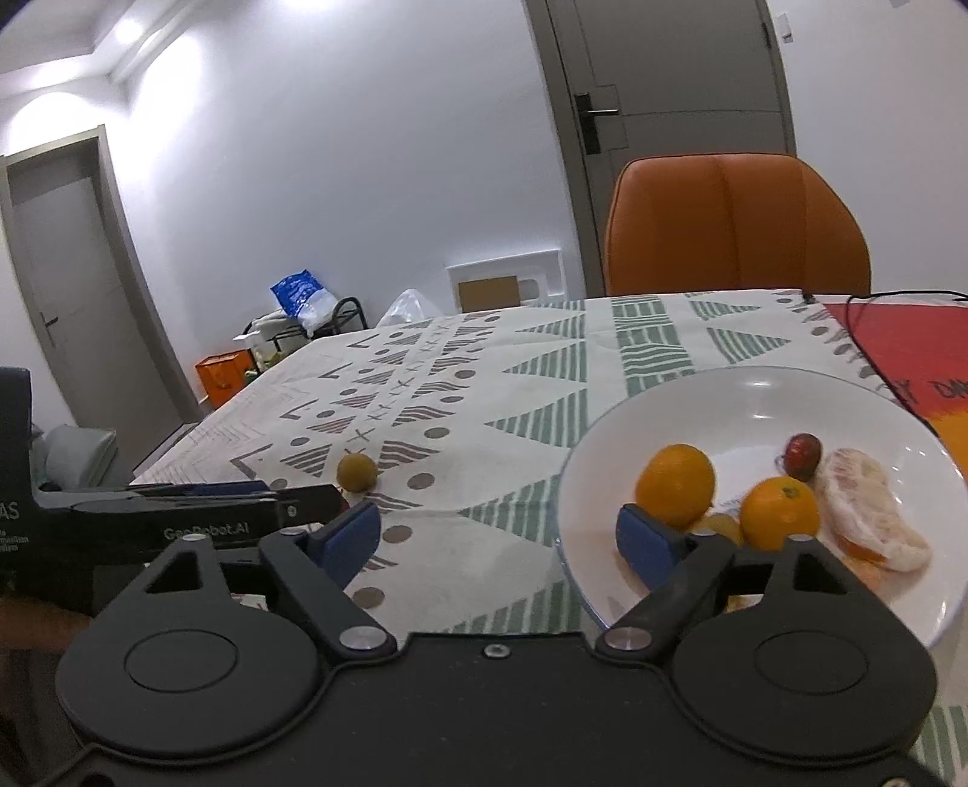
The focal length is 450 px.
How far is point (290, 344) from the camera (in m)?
2.03
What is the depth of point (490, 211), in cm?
163.3
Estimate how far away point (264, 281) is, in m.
2.02
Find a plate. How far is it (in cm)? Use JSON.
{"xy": [741, 413], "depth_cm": 24.0}
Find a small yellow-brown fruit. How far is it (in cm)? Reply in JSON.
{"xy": [357, 471], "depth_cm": 28.9}
